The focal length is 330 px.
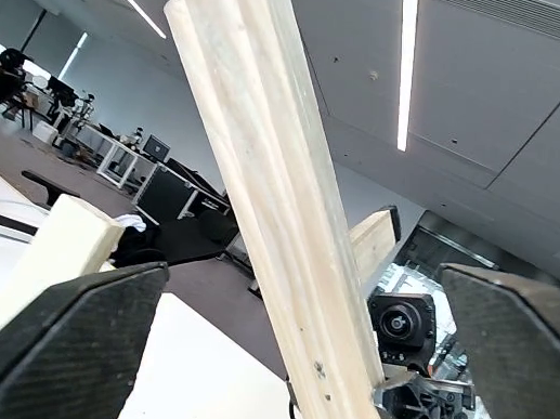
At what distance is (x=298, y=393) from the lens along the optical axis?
126mm

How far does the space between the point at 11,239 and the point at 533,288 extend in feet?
2.604

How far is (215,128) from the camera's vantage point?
117 mm

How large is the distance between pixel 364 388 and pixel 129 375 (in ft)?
0.258

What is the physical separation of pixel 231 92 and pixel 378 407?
119 millimetres

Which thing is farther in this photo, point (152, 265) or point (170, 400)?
point (170, 400)

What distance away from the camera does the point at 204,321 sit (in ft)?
2.424

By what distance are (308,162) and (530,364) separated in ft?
0.246

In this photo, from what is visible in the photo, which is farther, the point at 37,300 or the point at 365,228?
the point at 365,228

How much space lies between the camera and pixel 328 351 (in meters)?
0.110

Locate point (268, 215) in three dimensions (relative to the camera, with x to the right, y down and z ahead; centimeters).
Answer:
(-0.4, 0.2, 11.3)

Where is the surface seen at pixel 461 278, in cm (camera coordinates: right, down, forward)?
(4.7, 1.8, 8.1)

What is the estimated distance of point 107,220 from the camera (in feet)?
0.673

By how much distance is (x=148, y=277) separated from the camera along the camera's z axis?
0.086 m

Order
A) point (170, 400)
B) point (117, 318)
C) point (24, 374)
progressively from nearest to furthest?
point (24, 374) → point (117, 318) → point (170, 400)

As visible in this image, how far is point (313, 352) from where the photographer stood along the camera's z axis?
11.4 centimetres

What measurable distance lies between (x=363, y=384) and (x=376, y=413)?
13 millimetres

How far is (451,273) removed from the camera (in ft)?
0.282

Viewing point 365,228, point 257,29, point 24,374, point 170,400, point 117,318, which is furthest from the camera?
point 170,400

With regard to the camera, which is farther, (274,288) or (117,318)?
(274,288)

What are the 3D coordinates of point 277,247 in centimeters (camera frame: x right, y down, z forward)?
(-0.1, 1.3, 11.3)

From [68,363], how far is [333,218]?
0.078 m

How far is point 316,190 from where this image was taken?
105mm
